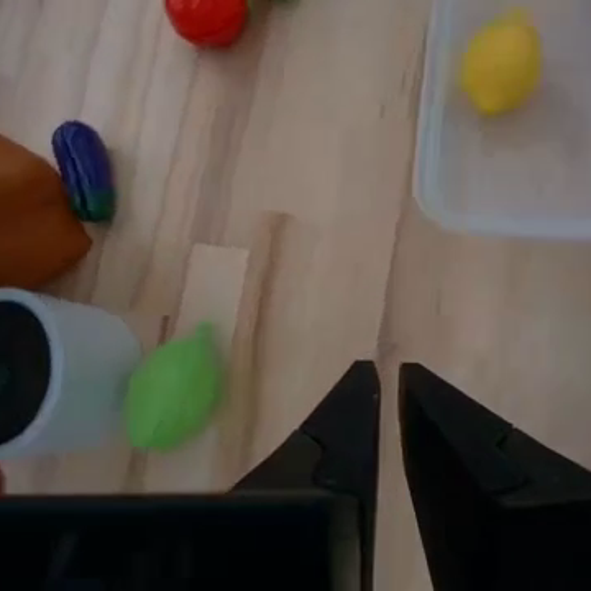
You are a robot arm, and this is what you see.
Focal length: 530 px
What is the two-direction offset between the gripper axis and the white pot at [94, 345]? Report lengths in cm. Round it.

Left: 16 centimeters and down: 8 centimeters.

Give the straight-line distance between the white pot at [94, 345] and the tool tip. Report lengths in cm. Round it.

25 centimeters.

